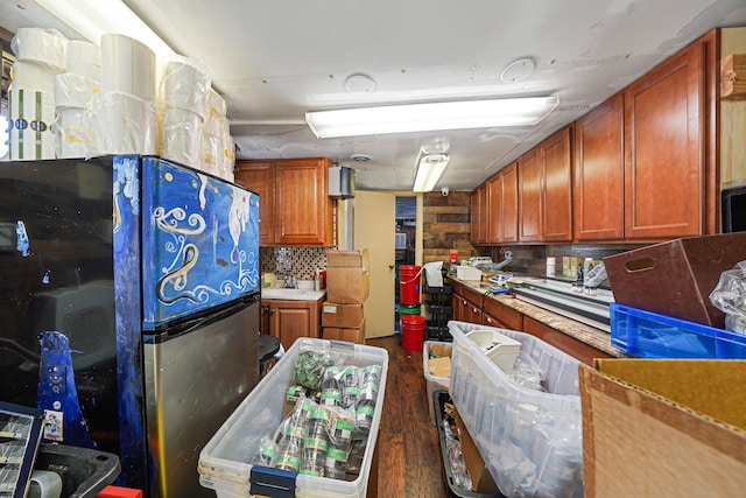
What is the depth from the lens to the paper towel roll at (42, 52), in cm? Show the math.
Edges: (11, 41), (66, 57)
Real span parallel to the image plane: about 18.3 cm
Span in the image = sqrt((66 - 11)^2 + (57 - 41)^2) = 57 px
Focal length: about 250 px
Depth = focal length * real span / span in the image = 250 * 18.3 / 57 = 80.3 cm
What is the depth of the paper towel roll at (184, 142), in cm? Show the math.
Edges: (182, 109), (182, 164)
Real span parallel to the image plane: about 20.3 cm
Span in the image = 164 - 109 = 55 px
Depth = focal length * real span / span in the image = 250 * 20.3 / 55 = 92.3 cm
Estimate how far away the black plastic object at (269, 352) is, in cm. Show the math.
Edges: (265, 334), (263, 376)
Real span parallel to the image plane: about 27.5 cm
Span in the image = sqrt((265 - 263)^2 + (376 - 334)^2) = 42 px
Depth = focal length * real span / span in the image = 250 * 27.5 / 42 = 163.7 cm
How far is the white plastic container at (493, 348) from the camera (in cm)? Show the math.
Edges: (470, 330), (512, 370)
Real span parallel to the image plane: about 26.9 cm
Span in the image = sqrt((512 - 470)^2 + (370 - 330)^2) = 58 px
Depth = focal length * real span / span in the image = 250 * 26.9 / 58 = 115.9 cm
